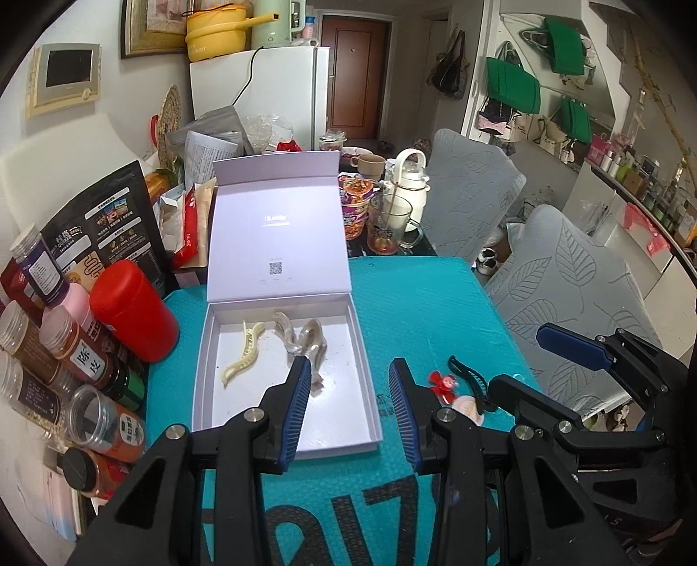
how much further back is the surface at (367, 104) compared to the surface at (417, 192)
=> Roughly 254.9 centimetres farther from the camera.
Please report the distance between the lens and the surface at (174, 381).
=> 33.2 centimetres.
Which of the surface at (413, 495) and the surface at (373, 322) is at the greater distance from the camera?
=> That's the surface at (373, 322).
between the surface at (287, 249) and the surface at (291, 130) which is further from camera
=> The more distant is the surface at (291, 130).
How much distance lies between the surface at (413, 495) and the surface at (367, 104), point to point?
=> Close to 409.4 centimetres.
